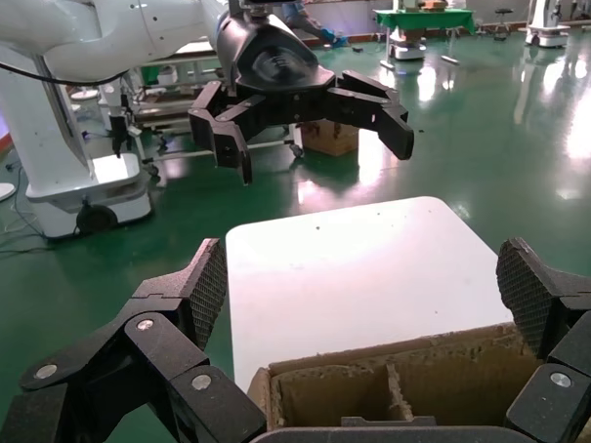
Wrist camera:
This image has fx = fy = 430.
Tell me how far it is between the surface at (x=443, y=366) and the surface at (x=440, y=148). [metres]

2.990 metres

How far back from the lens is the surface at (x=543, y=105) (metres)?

3.802 metres

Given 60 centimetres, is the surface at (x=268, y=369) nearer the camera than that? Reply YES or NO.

YES

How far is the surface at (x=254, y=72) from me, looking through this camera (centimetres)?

33.1 centimetres

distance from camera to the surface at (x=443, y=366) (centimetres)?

37.9 centimetres

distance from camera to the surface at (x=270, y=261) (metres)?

0.958 metres

